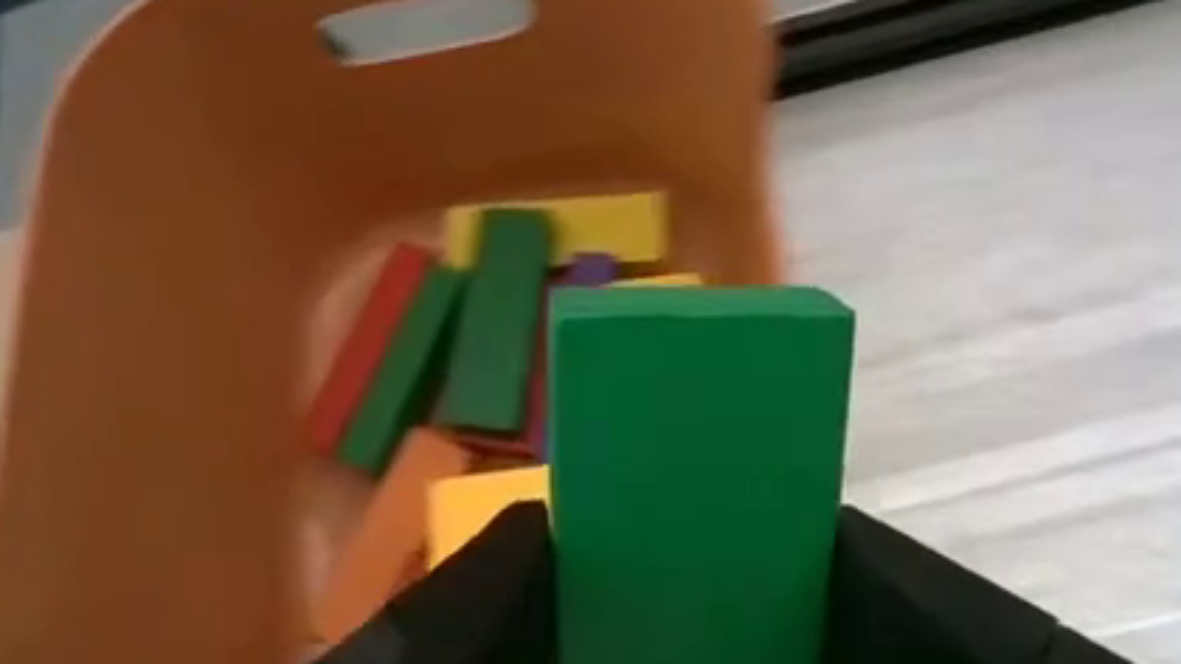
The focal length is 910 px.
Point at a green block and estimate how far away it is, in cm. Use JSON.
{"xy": [698, 372], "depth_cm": 9.0}
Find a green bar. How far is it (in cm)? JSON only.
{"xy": [386, 412], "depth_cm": 29.7}
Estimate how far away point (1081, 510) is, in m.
0.273
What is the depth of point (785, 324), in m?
0.089
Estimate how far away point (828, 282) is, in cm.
31.1
